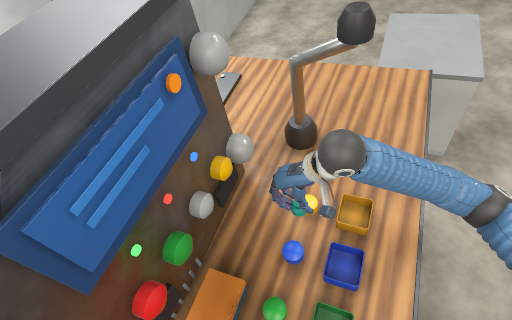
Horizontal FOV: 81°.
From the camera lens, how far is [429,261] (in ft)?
5.215

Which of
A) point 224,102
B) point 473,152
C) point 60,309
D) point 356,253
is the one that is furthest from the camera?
point 473,152

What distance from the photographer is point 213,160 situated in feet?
2.673

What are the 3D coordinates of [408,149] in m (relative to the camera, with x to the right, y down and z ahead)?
(0.518, -0.036, 1.027)

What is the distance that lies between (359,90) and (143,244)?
40.14 inches

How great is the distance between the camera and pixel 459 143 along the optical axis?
6.618 ft

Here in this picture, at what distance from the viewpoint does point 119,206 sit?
0.508 m

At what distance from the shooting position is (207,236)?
897 mm

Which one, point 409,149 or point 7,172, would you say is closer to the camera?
point 7,172

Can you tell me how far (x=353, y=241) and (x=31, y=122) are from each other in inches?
31.08

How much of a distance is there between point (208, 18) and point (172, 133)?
8.927 ft

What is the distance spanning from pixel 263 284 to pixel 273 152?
1.545 feet

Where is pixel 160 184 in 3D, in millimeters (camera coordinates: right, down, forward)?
(-192, 49, 609)

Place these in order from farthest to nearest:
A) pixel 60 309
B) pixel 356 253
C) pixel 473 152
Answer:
pixel 473 152, pixel 356 253, pixel 60 309

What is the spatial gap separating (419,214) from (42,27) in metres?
0.991

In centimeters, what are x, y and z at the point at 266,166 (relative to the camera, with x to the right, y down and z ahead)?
(3.8, 2.3, 108.1)

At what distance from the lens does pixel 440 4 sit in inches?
122.52

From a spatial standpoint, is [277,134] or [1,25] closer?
[277,134]

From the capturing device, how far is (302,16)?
3.425m

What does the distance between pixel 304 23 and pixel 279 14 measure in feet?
1.304

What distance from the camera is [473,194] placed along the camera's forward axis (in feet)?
2.212

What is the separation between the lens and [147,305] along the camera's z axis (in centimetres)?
60.5

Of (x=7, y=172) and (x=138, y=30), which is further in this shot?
(x=138, y=30)
